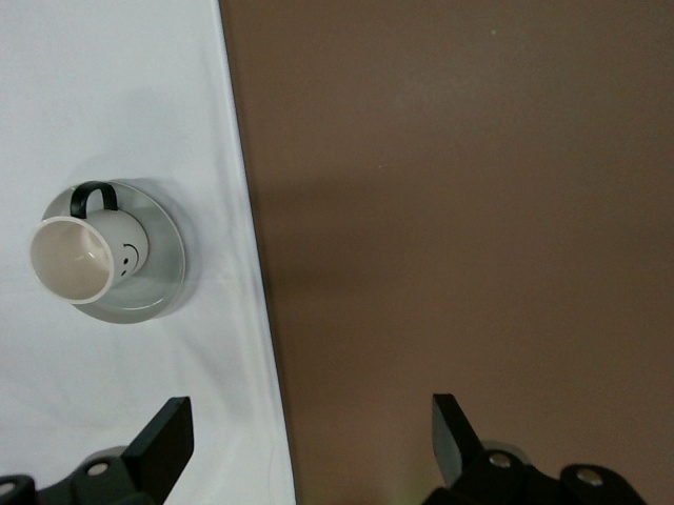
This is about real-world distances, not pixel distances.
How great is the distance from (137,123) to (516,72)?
426mm

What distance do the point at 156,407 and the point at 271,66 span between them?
0.485 metres

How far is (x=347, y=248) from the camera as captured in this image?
0.496 m

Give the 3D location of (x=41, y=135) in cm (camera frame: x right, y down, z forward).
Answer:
(-35.5, -14.2, 48.0)

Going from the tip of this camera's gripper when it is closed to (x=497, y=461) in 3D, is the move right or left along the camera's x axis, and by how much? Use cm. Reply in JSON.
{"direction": "right", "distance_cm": 5.1}

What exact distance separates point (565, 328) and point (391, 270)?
0.759ft

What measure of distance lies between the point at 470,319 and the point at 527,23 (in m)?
0.335

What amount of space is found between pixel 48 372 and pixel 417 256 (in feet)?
1.773

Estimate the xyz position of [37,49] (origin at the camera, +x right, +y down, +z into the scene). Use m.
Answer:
(-0.339, -0.229, 0.453)

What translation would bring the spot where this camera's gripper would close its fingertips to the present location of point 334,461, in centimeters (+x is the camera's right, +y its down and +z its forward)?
(0.3, 24.1, 42.4)

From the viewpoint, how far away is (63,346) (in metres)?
0.561

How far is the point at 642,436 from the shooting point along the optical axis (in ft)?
1.786

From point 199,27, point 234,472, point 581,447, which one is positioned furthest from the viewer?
point 234,472

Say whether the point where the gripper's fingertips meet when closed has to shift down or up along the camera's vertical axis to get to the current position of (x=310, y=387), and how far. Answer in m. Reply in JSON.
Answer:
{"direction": "down", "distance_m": 0.123}

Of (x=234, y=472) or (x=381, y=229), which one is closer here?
(x=381, y=229)

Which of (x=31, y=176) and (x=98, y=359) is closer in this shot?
(x=31, y=176)

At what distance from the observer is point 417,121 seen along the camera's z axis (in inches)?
17.71

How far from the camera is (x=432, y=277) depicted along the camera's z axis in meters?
0.499

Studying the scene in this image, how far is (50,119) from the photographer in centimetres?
47.4

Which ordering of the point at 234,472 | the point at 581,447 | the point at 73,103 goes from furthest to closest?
the point at 234,472 > the point at 581,447 > the point at 73,103

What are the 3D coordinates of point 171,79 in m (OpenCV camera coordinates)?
(-0.189, -0.196, 0.453)

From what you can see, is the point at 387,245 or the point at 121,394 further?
the point at 121,394

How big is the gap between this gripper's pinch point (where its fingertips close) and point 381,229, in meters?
0.340

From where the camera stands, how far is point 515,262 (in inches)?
19.19

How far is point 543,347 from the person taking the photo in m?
0.517

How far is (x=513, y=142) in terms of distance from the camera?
45.0cm

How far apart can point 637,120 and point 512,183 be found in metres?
0.143
